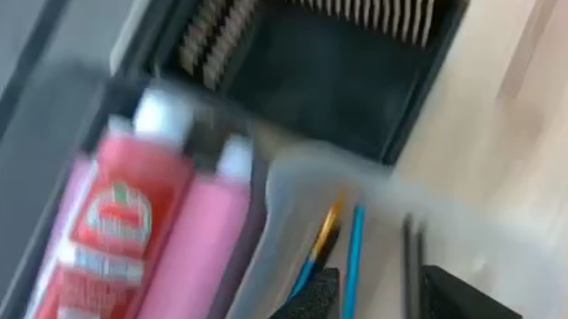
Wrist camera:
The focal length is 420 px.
- Would it be a mistake to describe the pink bottle located at x=188, y=278 as being to the left of the red tube located at x=97, y=252 in this photo?
= yes
- Is the gripper's right side, from the camera's view, the side facing the red tube located at x=97, y=252?
= no
